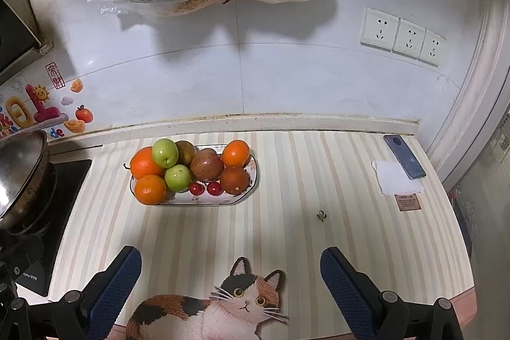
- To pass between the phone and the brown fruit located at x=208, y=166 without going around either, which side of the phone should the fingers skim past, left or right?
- left
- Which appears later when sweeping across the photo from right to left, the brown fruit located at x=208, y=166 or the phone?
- the brown fruit
